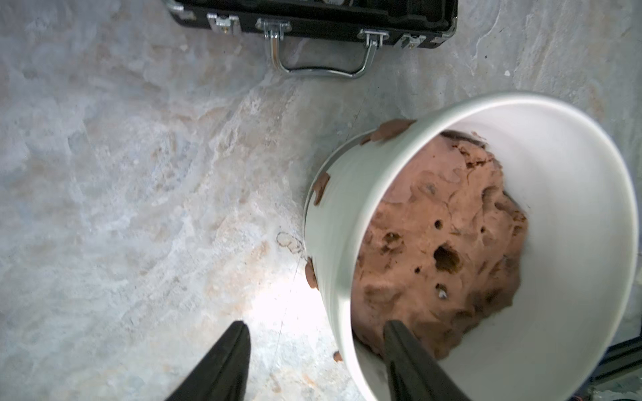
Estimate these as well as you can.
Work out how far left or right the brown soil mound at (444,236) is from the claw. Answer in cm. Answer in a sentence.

The arm's lateral step to align the jaws with the brown soil mound at (444,236) is 10.3 centimeters to the right.

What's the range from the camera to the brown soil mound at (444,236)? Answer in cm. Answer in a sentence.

Seen from the camera, the brown soil mound at (444,236) lies at a depth of 18.2 centimeters.

